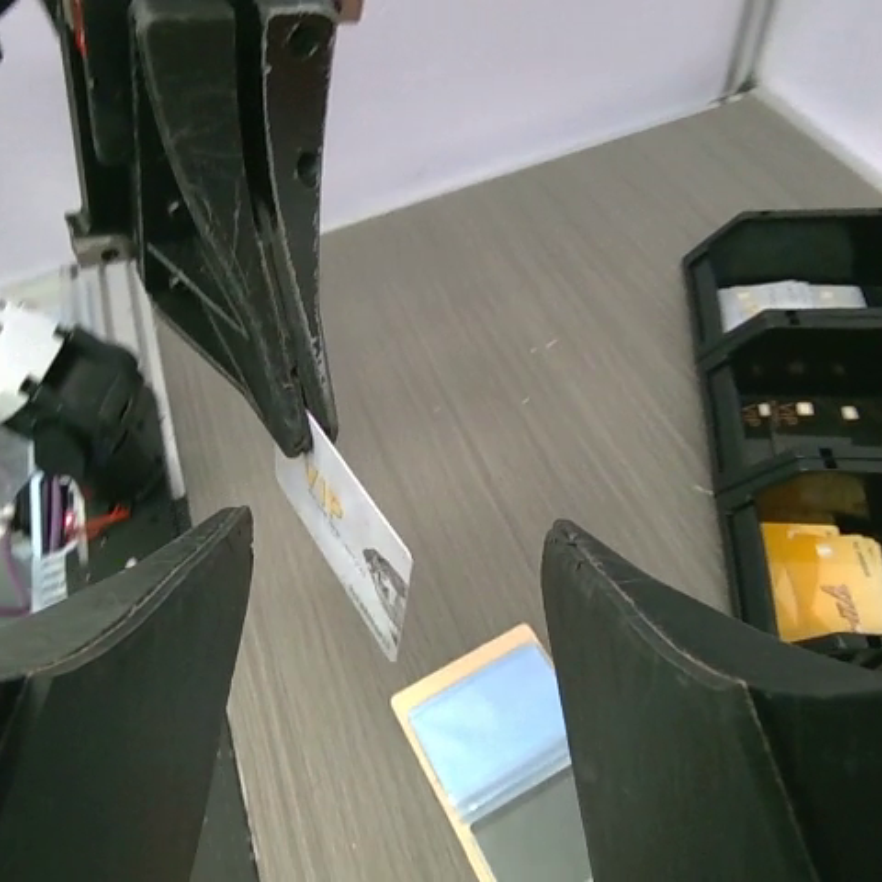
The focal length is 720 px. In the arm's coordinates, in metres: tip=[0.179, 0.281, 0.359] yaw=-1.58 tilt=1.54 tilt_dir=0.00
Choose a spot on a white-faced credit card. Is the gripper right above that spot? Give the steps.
White-faced credit card: at (357, 541)
Spot straight below the gripper: (473, 829)
Gap right in the picture ≈ -0.019 m
Gap up in the picture ≈ 0.029 m
Picture right, in the arm's axes = (cos(yaw), sin(yaw)) = (cos(-1.58), sin(-1.58)) = (-0.009, -1.000)
Picture up, in the arm's axes = (-sin(yaw), cos(yaw)) = (1.000, -0.009)
Move = gap right × picture right + gap up × picture up = -0.019 × (-0.009, -1.000) + 0.029 × (1.000, -0.009) = (0.029, 0.019) m
Target = tip + move = (0.179, 0.281) + (0.029, 0.019) = (0.208, 0.300) m
Distance to move = √(0.029² + 0.019²) = 0.035 m
Lined up (within 0.02 m)? 0.035 ≥ 0.02, so no
